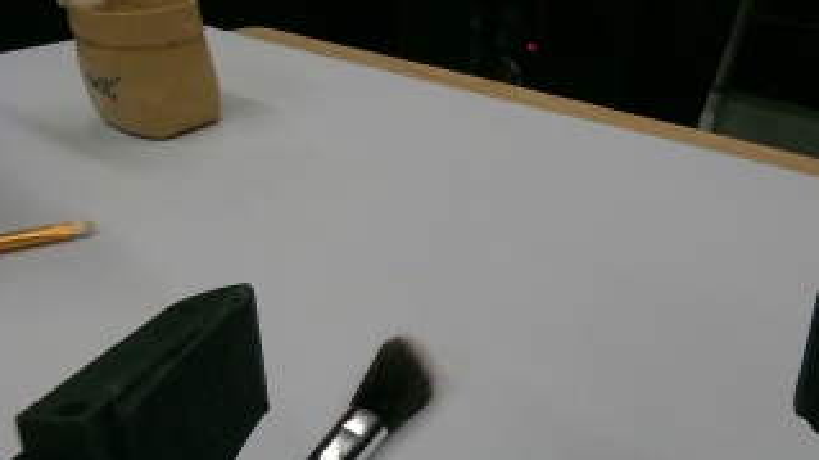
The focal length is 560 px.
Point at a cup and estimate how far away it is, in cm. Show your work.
Location: (142, 44)
Edges: (84, 75), (206, 44)
Span in the image = √((206 − 84)² + (75 − 44)²) = 126 px
Actual span ≈ 7.7 cm
Distance = focal length × actual span ÷ span in the image = 560 × 7.7 ÷ 126 = 34.2 cm
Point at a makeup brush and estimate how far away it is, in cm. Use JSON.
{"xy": [391, 397], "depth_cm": 18.2}
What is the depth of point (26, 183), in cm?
30.5
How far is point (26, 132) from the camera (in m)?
0.358
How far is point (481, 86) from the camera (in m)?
0.531
